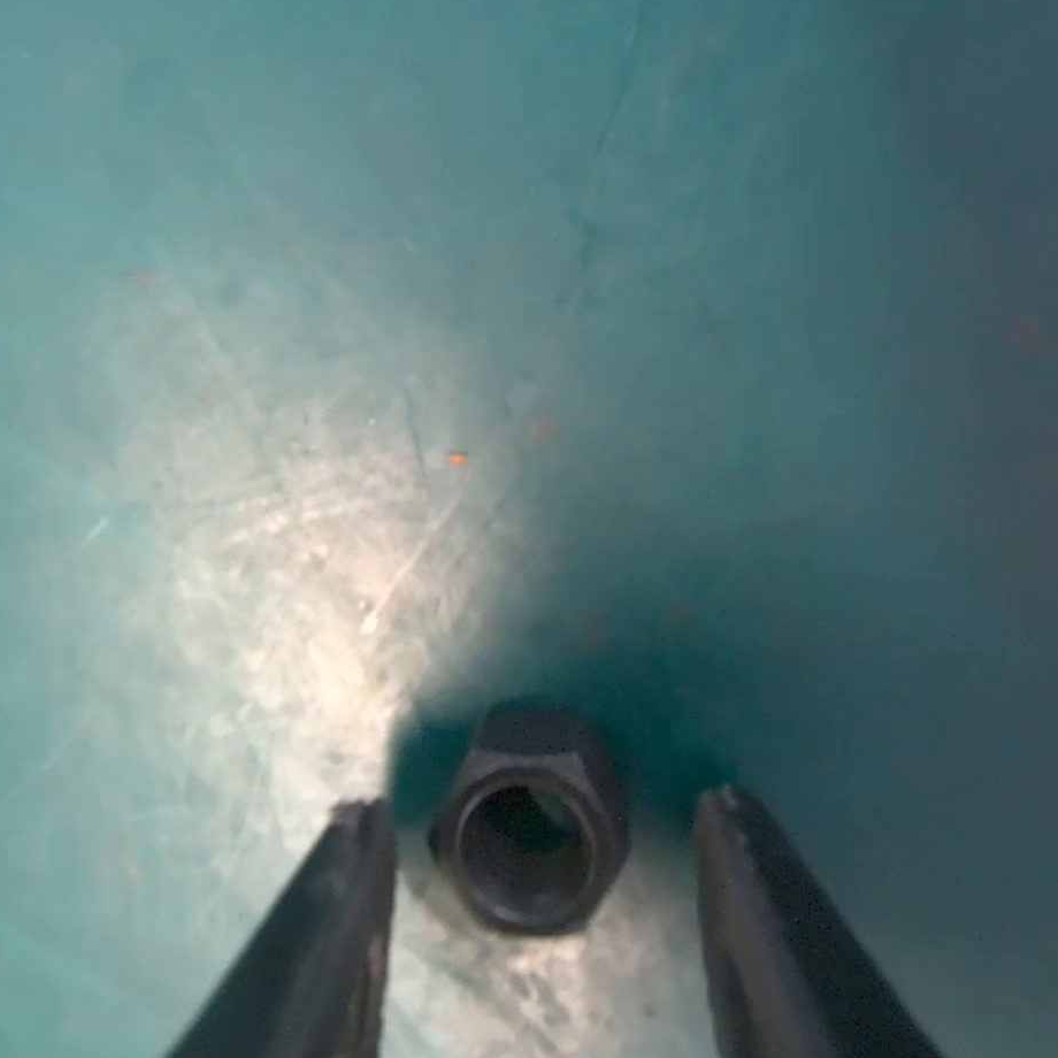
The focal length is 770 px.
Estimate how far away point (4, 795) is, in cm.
10.5
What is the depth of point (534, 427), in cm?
9.3
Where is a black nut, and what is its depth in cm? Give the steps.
Pixel: (535, 814)
Edges: (454, 782), (623, 863)
Size in pixels = √((623 - 454)² + (863 - 782)²) = 187 px
Physical size ≈ 2.1 cm
Distance from the camera = focal length · physical size / size in pixels = 770 · 2.1 / 187 = 8.6 cm
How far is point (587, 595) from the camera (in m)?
0.09
